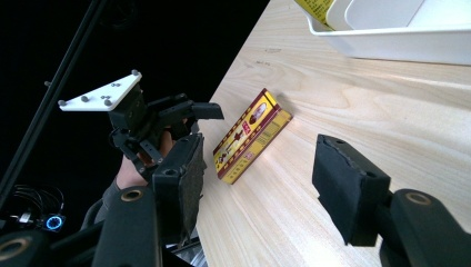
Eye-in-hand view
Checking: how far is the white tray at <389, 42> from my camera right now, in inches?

6.8 in

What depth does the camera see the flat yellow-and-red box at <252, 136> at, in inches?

11.4 in

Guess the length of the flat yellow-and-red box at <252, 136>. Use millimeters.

119 mm

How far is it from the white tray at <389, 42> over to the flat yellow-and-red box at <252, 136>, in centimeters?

16.4 cm

